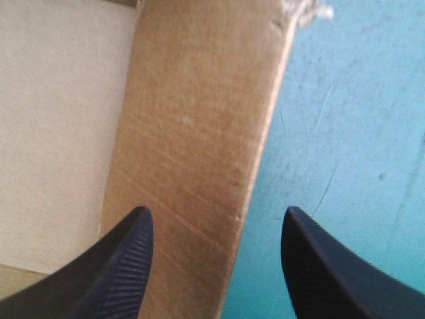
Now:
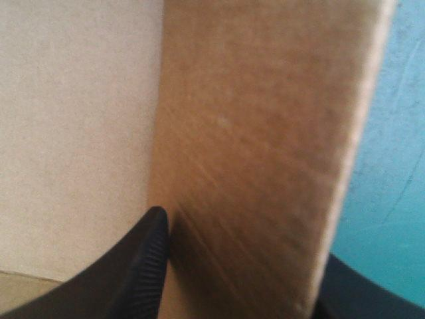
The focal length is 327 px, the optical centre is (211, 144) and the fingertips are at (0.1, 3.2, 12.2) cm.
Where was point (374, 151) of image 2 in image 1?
[302, 165]
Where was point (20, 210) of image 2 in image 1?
[14, 206]
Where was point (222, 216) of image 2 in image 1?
[184, 183]
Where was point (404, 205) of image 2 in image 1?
[324, 207]
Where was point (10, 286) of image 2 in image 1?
out of view
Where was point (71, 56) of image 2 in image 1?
[64, 75]
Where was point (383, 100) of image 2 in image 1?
[308, 126]
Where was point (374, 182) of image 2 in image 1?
[302, 189]
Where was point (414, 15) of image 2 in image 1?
[329, 67]
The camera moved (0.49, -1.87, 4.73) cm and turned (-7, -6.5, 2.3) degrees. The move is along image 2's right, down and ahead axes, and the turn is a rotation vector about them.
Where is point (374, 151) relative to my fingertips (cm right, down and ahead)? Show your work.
Match in image 1: (302, 165)
Lens distortion: small
With the camera's turn undone = (302, 165) rotated by (7, 6.5, -2.3) degrees = (344, 120)
Disparity in y = 120 - 151 = -31 px
Pixels from centre = 120 - 144 = -24 px
Depth = (focal length * move down - pixels from centre * move ahead) / disparity = (327 * (-1.87) - (-24) * 4.73) / (-31) = (-611.49 - (-113.52)) / (-31) = -497.97 / (-31) = 16.1 cm
Right of the camera = (x - centre x) * depth / focal length = (374 - 211) * 16.1 / 327 = 8.0 cm
Down from the camera = (y - centre y) * depth / focal length = (151 - 144) * 16.1 / 327 = 0.3 cm
Offset = (right, down, depth) - fingertips = (8.0, 0.3, 16.1) - (0.1, 3.2, 12.2) = (7.9, -2.9, 3.9) cm
If I closed now, would that point be between the fingertips? no
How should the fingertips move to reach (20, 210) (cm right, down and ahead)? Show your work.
Match in image 1: (14, 206)
Lens distortion: small
With the camera's turn undone = (14, 206) rotated by (7, 6.5, -2.3) degrees = (66, 170)
Disparity in x = 66 - 20 = 46 px
Pixels from centre = 66 - 211 = -145 px
Depth = (focal length * move right - pixels from centre * move ahead) / disparity = (327 * 0.49 - (-145) * 4.73) / 46 = (160.23 - (-685.85)) / 46 = 846.08 / 46 = 18.4 cm
Right of the camera = (x - centre x) * depth / focal length = (20 - 211) * 18.4 / 327 = -10.7 cm
Down from the camera = (y - centre y) * depth / focal length = (210 - 144) * 18.4 / 327 = 3.7 cm
Offset = (right, down, depth) - fingertips = (-10.7, 3.7, 18.4) - (0.1, 3.2, 12.2) = (-10.8, 0.5, 6.2) cm
If I closed now, would that point be between the fingertips? no
